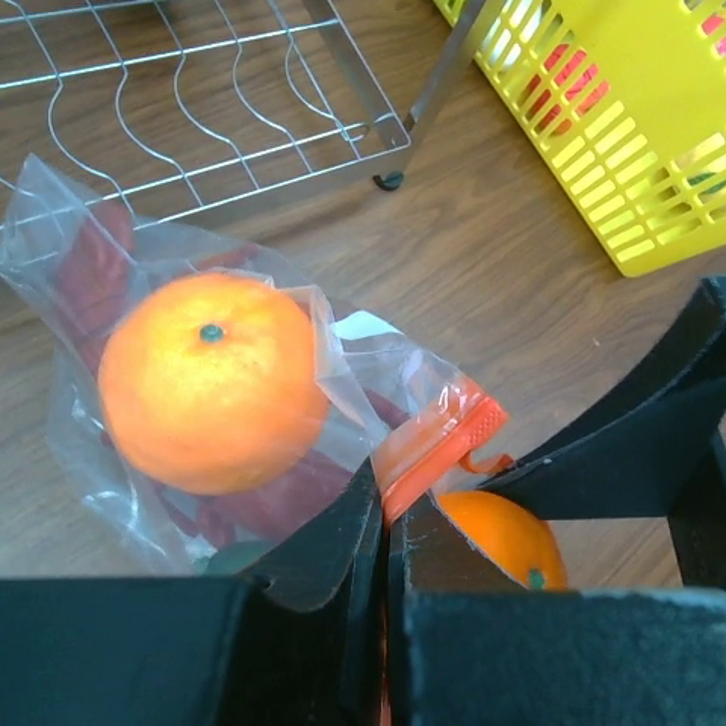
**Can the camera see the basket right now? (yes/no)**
yes

